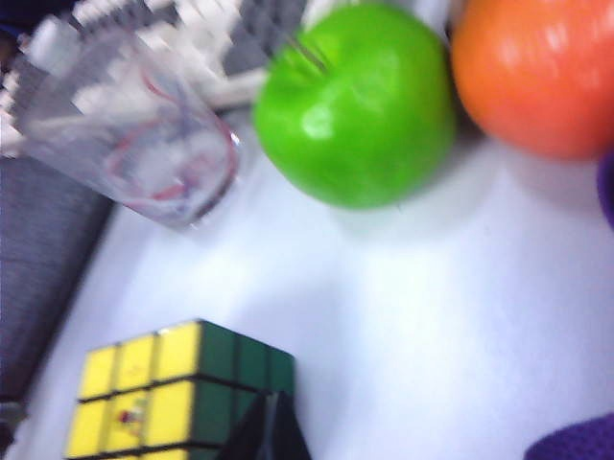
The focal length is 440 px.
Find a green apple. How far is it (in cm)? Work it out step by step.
Position in the image: (355, 112)
Edge pixels: (278, 167), (443, 49)
Span in pixels = sqrt((443 - 278)^2 + (167 - 49)^2) = 203 px
Real span: about 7.4 cm
Depth = focal length * real span / span in pixels = 440 * 7.4 / 203 = 16.0 cm
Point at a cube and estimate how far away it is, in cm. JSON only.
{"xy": [167, 392], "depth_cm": 13.8}
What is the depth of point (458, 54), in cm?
14.3
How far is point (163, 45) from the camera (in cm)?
29.7
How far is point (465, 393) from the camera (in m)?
0.148
